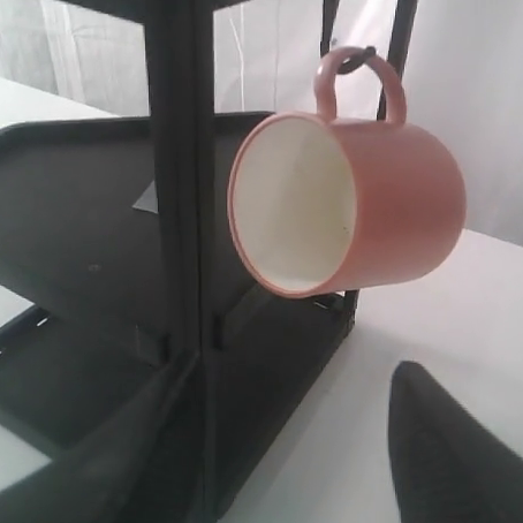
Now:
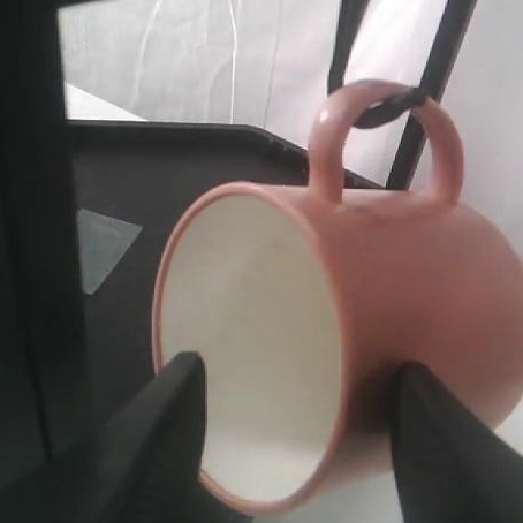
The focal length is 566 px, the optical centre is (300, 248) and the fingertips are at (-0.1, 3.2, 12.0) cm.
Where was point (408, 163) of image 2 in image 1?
[383, 114]
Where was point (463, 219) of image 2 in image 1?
[411, 131]
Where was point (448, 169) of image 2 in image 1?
[396, 103]
